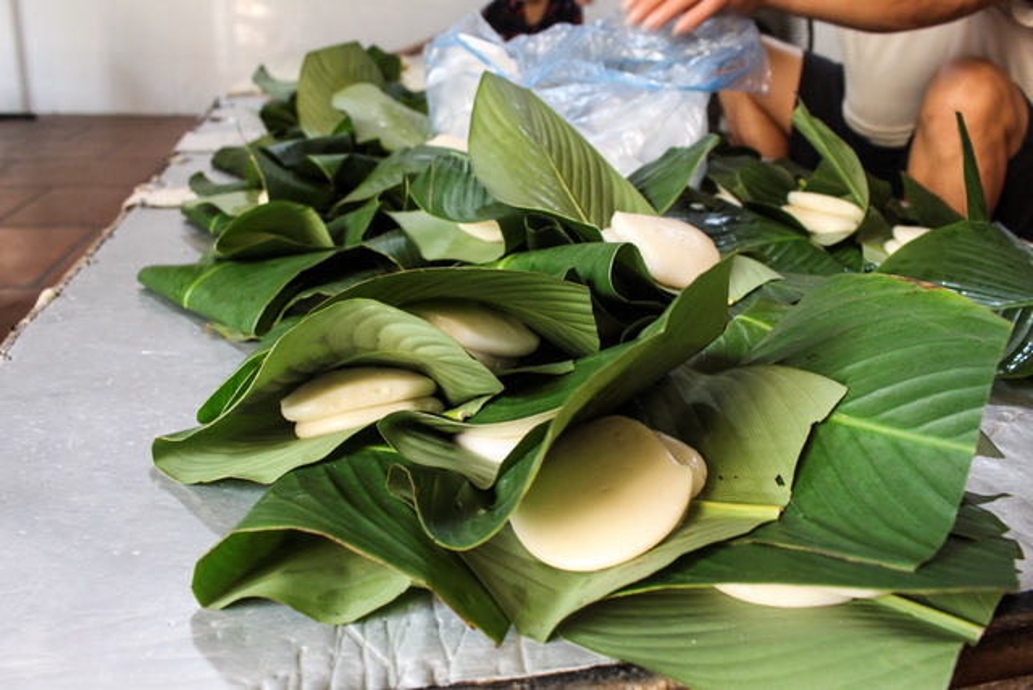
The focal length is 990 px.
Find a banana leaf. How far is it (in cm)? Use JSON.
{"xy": [297, 364], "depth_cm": 61.4}
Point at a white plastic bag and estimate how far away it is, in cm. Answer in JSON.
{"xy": [602, 79], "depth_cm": 103.9}
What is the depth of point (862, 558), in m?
0.528
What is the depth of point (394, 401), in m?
0.618
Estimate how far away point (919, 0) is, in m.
1.008
